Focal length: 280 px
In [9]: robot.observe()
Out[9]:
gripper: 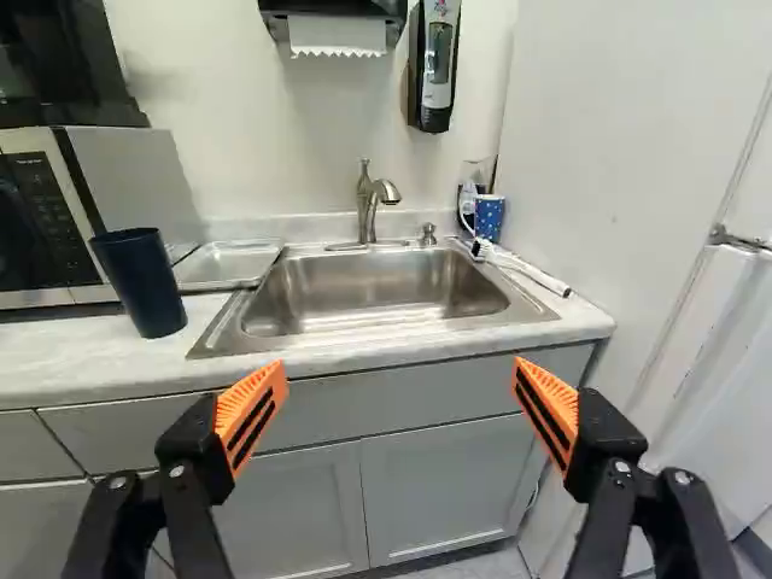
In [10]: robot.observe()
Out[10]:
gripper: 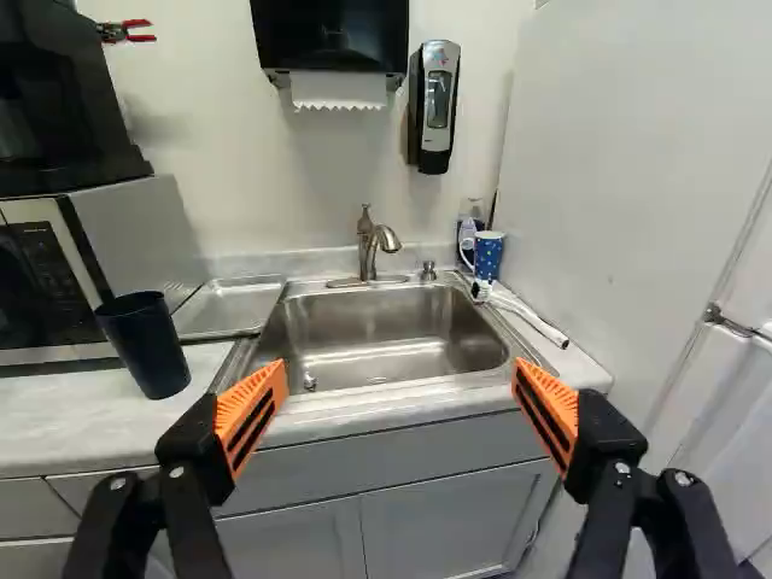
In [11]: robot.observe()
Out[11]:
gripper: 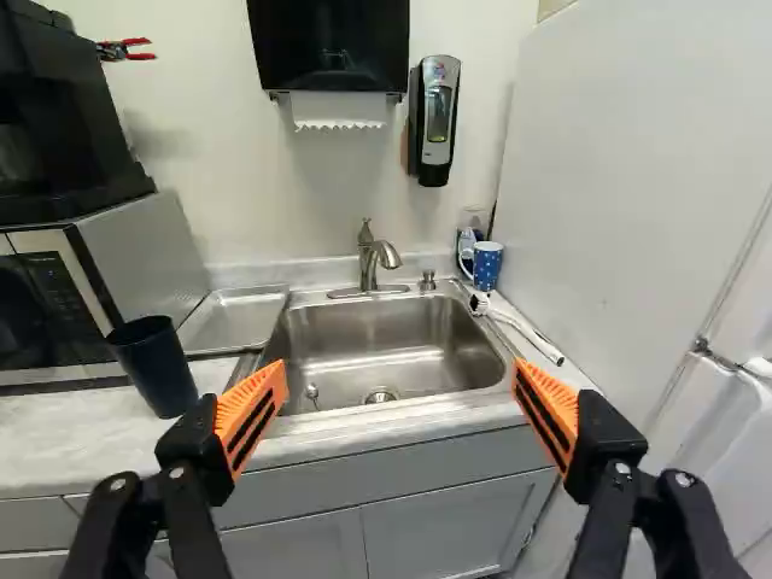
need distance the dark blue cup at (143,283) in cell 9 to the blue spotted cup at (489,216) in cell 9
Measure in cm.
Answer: 75.2 cm
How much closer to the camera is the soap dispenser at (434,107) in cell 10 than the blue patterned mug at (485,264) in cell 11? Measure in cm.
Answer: 12.7 cm
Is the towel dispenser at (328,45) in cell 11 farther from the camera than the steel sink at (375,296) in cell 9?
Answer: No
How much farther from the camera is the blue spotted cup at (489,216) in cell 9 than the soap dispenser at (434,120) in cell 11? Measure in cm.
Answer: 10.5 cm
